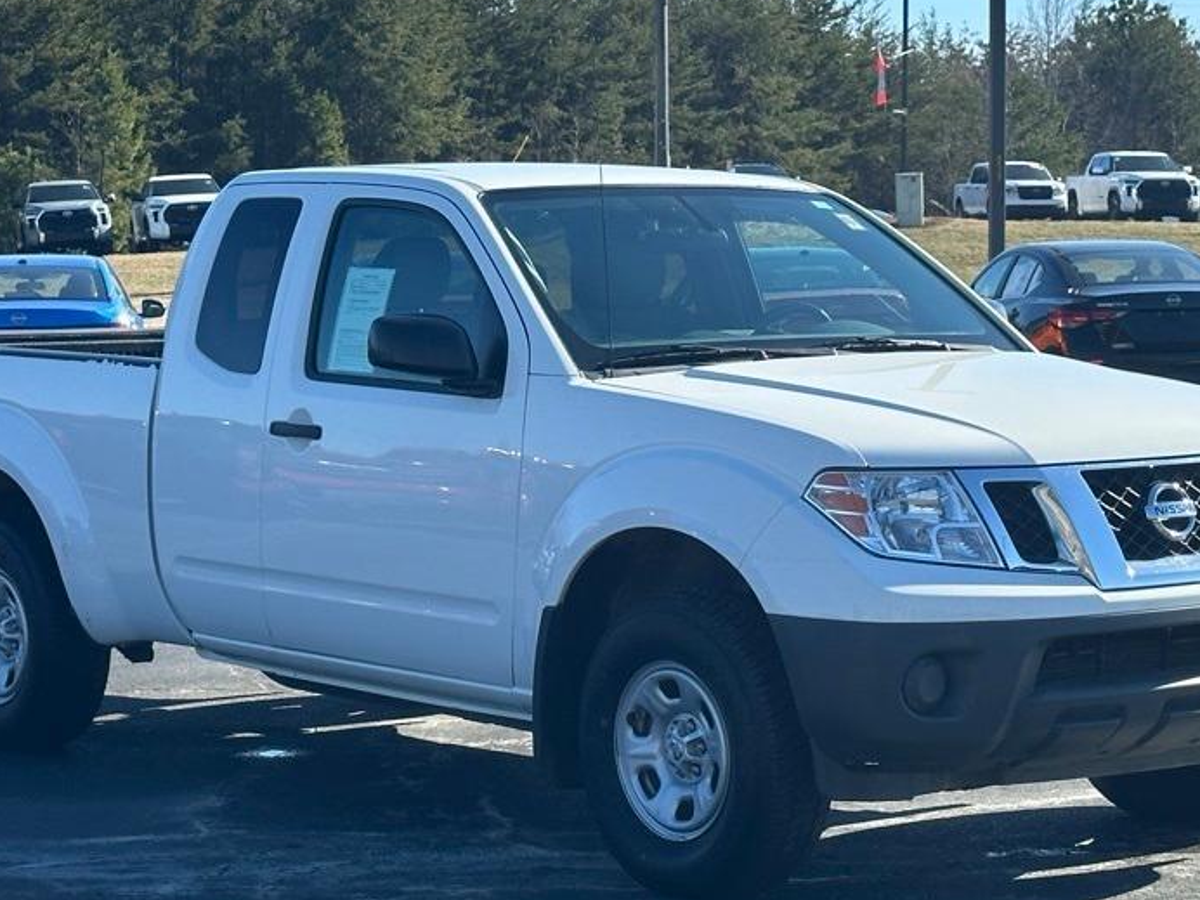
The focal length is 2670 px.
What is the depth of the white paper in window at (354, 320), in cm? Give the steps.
Endpoints: (370, 266), (345, 374)
Actual size ≈ 33.1 cm
Size in pixels = sqrt((370 - 345)^2 + (374 - 266)^2) = 111 px
Distance from the camera = focal length * actual size / size in pixels = 2670 * 33.1 / 111 = 796.2 cm
